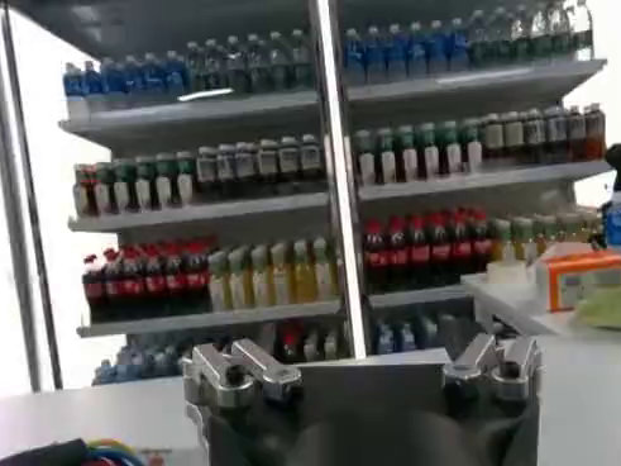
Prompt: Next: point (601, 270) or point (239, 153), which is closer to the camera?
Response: point (601, 270)

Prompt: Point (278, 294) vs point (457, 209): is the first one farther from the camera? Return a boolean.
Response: false

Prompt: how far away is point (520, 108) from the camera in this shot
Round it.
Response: 1.6 m

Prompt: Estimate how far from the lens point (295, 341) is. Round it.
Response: 1.4 m

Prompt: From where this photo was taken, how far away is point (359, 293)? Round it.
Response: 1.3 m

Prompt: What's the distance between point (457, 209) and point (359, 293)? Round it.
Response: 0.7 m

